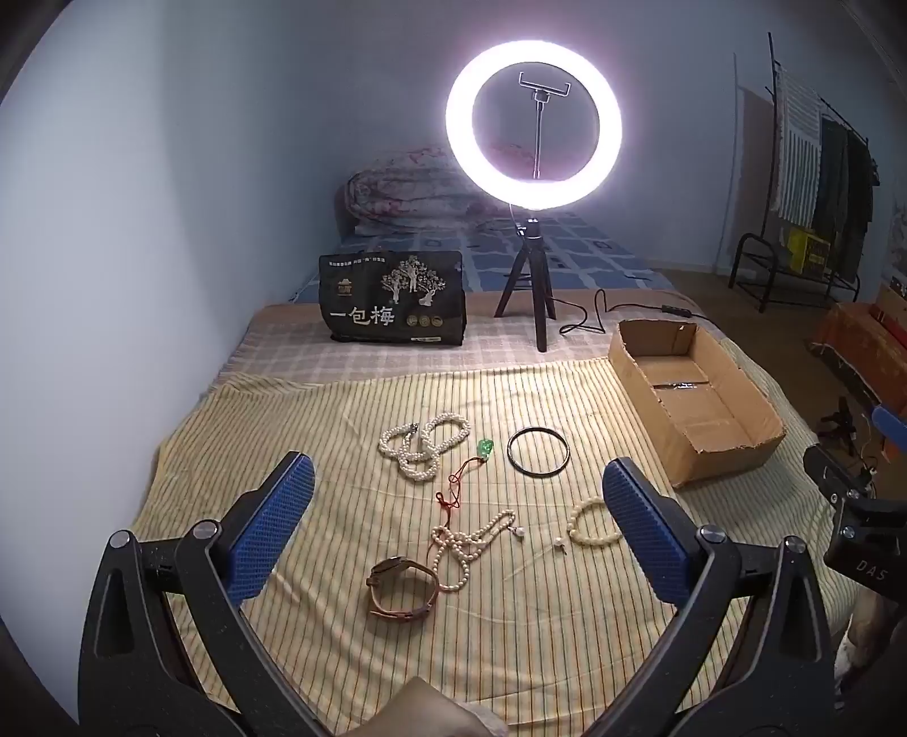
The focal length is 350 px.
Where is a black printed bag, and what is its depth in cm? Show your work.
Pixel: (373, 295)
Endpoints: (392, 251), (392, 342)
Apparent size = 342 - 251 = 91 px
Real size ≈ 14.3 cm
Distance from the camera = focal length * real size / apparent size = 350 * 14.3 / 91 = 55.0 cm
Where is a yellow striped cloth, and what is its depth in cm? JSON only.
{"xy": [546, 633], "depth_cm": 20.9}
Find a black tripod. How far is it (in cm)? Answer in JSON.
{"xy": [533, 246], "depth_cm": 51.5}
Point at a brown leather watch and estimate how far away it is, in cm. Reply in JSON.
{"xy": [389, 569], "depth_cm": 24.8}
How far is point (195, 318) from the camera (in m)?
0.444
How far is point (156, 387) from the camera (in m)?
0.348
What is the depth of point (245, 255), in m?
0.594
